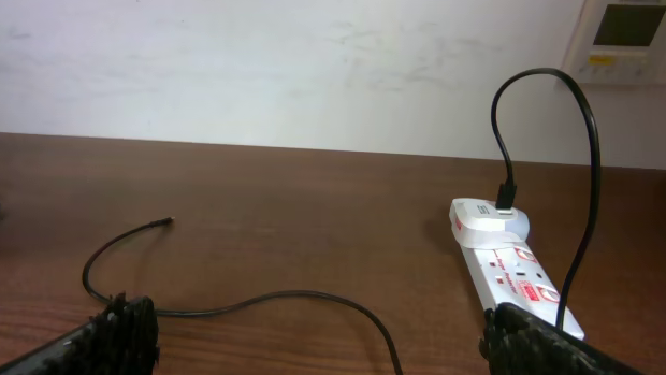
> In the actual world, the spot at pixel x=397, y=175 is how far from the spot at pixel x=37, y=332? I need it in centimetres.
46.2 centimetres
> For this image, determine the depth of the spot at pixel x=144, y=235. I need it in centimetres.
39.4 centimetres
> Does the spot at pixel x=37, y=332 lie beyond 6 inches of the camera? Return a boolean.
True
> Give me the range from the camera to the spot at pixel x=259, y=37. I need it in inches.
21.6 inches
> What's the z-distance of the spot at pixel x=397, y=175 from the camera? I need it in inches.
21.8 inches
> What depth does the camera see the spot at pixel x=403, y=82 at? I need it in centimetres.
57.2 centimetres
